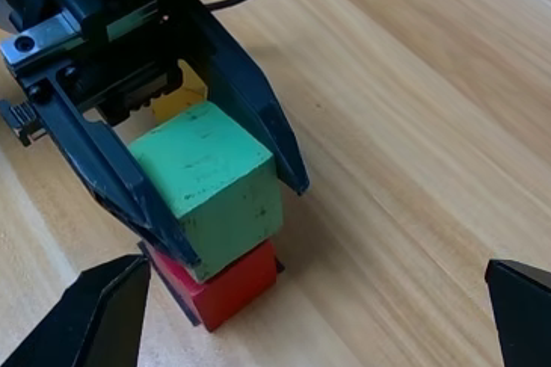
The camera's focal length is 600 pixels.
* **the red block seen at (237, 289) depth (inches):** 10.0
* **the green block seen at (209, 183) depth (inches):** 7.9
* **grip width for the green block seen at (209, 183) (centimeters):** 3.9
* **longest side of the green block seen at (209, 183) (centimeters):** 5.7
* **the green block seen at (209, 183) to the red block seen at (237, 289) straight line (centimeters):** 6.7
